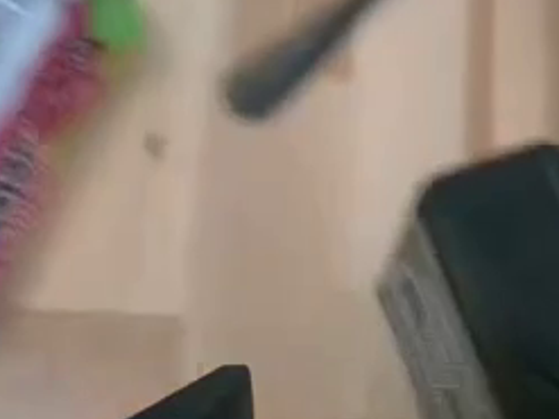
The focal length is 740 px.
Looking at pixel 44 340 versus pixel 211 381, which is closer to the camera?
pixel 211 381

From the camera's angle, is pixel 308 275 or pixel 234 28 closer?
pixel 308 275

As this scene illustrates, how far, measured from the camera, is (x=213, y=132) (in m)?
0.22

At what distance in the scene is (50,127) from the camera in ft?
0.68

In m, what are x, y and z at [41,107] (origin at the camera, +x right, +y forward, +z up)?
(-0.059, 0.201, 0.025)

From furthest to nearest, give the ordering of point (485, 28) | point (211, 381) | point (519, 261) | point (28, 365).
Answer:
1. point (485, 28)
2. point (28, 365)
3. point (519, 261)
4. point (211, 381)

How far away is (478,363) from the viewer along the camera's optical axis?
120 mm

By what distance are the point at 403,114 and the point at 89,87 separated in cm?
8.9

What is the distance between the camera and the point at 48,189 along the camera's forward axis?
0.22m

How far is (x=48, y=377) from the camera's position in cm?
20.2

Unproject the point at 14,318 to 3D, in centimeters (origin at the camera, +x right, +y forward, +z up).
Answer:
(-6.9, 20.7, -2.9)

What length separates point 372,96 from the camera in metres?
0.22

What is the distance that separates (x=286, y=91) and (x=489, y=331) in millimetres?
123

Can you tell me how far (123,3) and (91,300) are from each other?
0.267 feet

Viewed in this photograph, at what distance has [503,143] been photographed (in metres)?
0.22

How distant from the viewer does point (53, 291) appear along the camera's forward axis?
209 mm

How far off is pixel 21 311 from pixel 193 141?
0.07 metres

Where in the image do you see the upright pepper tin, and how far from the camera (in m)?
(521, 315), 0.118 m
